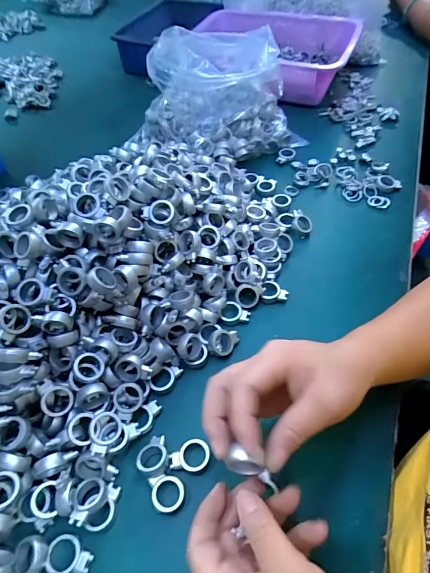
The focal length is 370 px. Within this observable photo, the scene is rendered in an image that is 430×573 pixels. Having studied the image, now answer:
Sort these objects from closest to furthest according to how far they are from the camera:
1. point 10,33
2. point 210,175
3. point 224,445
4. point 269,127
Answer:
point 224,445
point 210,175
point 269,127
point 10,33

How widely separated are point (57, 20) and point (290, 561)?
1179 mm

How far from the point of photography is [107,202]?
360 millimetres

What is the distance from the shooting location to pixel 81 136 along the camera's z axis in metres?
0.746

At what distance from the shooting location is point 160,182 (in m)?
0.376

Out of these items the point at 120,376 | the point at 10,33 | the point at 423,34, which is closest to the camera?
the point at 120,376

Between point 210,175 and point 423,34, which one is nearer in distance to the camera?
point 210,175

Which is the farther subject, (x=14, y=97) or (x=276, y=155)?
(x=14, y=97)

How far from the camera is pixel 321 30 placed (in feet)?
2.143

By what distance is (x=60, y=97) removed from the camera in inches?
29.01

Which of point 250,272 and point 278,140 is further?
point 278,140

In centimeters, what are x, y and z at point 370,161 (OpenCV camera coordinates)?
(22.8, -18.4, 53.5)

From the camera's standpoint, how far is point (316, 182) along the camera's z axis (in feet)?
1.719

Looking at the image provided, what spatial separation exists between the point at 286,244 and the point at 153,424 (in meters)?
0.262

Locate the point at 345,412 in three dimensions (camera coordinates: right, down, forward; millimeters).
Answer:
(89, 87, 249)

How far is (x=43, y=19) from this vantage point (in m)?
0.922

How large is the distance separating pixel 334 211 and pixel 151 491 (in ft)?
1.290

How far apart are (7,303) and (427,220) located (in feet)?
1.833

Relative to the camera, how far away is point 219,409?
0.247 metres

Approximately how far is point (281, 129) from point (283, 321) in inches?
12.39

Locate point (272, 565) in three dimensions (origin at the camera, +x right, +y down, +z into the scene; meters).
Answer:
(0.032, 0.154, 0.201)

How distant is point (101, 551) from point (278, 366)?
0.646ft

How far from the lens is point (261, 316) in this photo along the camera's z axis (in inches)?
15.79
